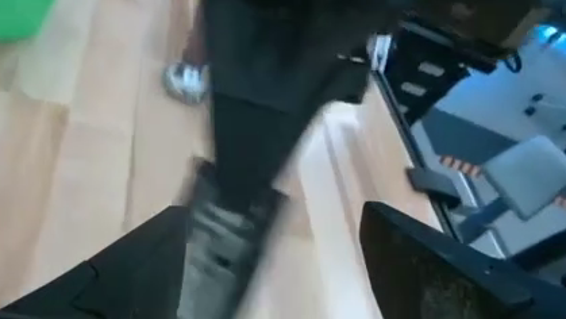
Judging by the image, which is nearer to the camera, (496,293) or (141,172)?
(496,293)

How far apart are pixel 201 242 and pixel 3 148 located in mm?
168

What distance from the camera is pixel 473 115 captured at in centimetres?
272.3

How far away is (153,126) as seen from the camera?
0.31 m

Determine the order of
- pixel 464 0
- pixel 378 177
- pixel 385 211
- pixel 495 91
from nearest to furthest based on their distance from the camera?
pixel 385 211, pixel 464 0, pixel 378 177, pixel 495 91

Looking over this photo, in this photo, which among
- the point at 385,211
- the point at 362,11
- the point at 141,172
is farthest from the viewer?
the point at 141,172

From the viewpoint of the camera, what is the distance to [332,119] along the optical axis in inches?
16.88

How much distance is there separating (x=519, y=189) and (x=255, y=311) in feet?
1.74

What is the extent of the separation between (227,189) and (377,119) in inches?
13.90

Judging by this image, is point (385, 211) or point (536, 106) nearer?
point (385, 211)

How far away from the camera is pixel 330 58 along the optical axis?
136mm

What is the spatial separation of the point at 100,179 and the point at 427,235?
219mm

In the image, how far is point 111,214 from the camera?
0.809 feet

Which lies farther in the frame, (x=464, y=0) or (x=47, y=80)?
(x=47, y=80)

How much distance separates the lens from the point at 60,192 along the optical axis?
0.24 m

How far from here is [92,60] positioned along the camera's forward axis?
318 mm

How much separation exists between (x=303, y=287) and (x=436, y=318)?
8.43 inches

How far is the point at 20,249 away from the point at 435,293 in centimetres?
20.7

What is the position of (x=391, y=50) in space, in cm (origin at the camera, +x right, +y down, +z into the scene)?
(15.8, -16.2, 66.1)

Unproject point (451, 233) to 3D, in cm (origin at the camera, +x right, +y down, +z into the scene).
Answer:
(14.7, 6.5, 40.4)

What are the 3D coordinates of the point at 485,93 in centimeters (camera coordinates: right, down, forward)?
(134.8, -44.3, 305.7)

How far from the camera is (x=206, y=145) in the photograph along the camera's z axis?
1.051 feet

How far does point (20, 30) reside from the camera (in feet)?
0.93
